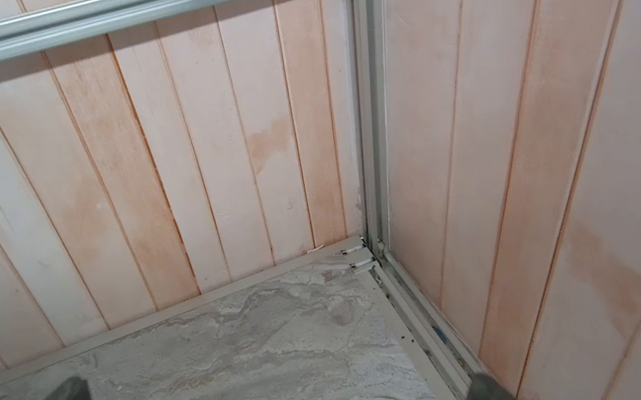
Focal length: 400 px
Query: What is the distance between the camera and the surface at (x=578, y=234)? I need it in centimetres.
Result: ~31.7cm
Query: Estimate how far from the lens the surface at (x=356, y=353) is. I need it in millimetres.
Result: ~491mm
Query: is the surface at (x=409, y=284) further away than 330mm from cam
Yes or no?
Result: yes
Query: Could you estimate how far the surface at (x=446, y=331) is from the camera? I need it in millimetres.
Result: ~516mm
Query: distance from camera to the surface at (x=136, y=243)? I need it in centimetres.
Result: ~51.4cm
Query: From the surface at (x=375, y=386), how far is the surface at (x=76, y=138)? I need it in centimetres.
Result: ~42.3cm
